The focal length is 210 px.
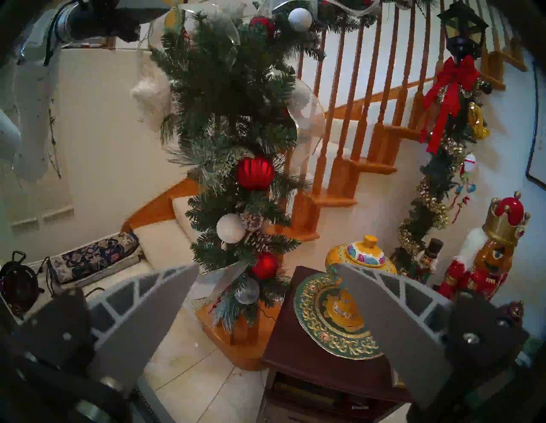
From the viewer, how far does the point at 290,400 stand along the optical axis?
433 millimetres

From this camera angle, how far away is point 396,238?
1.062 metres

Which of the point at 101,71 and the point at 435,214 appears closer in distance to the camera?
the point at 435,214

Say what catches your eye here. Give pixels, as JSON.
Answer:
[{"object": "star", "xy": [153, 97]}]

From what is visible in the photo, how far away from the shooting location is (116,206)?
1.504 meters

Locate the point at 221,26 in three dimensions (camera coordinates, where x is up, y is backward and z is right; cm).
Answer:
(40.7, -40.3, -10.5)

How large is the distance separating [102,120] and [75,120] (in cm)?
18.1

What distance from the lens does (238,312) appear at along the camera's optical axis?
0.631m

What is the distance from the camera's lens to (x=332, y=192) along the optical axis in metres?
1.074

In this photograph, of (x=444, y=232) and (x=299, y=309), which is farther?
(x=444, y=232)

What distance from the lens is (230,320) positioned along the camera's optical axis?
62.8 cm

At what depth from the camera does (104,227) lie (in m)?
1.477

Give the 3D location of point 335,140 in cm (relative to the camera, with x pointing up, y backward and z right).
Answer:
(34.2, -100.1, 32.6)

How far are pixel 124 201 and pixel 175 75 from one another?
153.2 cm

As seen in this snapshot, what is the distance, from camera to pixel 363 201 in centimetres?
104.0

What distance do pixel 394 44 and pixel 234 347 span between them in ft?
5.112

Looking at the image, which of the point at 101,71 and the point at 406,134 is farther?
the point at 101,71

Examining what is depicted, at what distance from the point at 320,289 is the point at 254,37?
1.870ft
